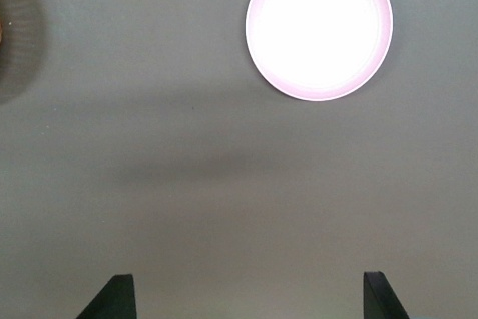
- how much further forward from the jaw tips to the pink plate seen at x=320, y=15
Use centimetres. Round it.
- 39 centimetres.
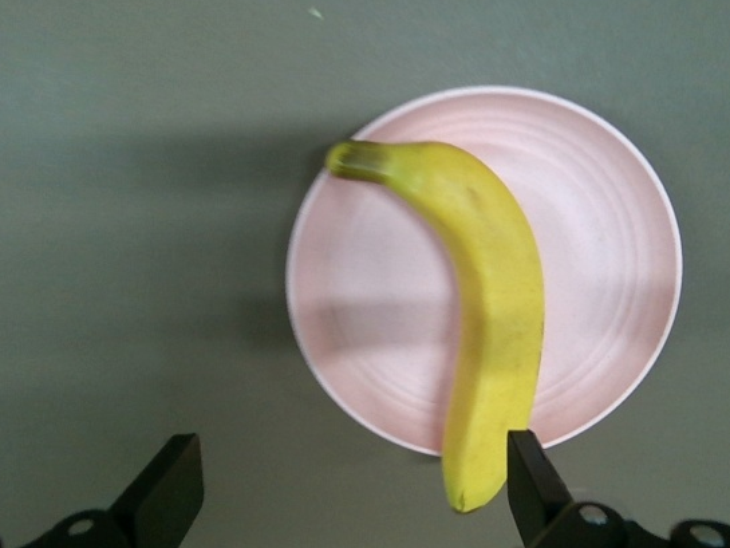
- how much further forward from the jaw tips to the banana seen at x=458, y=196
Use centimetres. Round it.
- 9 centimetres.
